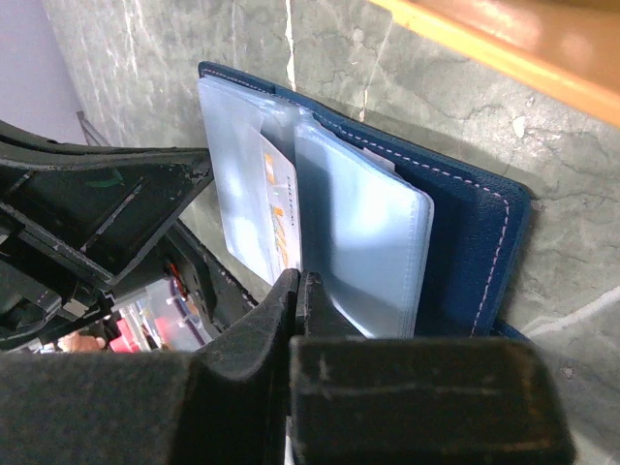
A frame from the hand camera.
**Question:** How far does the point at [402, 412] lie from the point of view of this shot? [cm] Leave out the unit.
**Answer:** 3.0

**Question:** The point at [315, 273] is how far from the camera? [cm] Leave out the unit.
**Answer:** 14.3

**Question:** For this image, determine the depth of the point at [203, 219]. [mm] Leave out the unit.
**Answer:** 301

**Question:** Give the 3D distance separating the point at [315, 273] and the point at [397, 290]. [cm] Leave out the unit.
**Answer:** 3.4

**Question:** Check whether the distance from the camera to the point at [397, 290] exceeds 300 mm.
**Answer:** no

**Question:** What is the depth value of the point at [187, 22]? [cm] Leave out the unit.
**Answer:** 19.9

